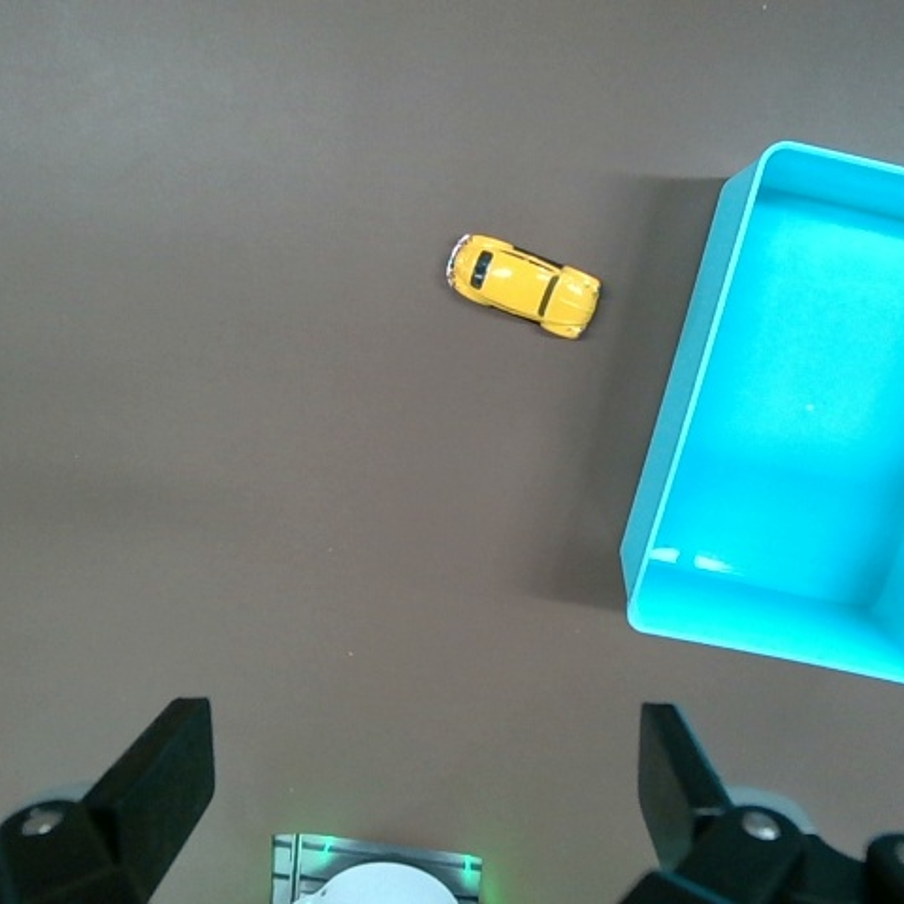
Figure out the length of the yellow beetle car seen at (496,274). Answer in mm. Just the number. 107
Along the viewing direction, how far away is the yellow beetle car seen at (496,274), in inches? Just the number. 19.9
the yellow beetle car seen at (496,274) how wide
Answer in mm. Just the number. 42
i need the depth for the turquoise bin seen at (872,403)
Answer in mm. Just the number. 551
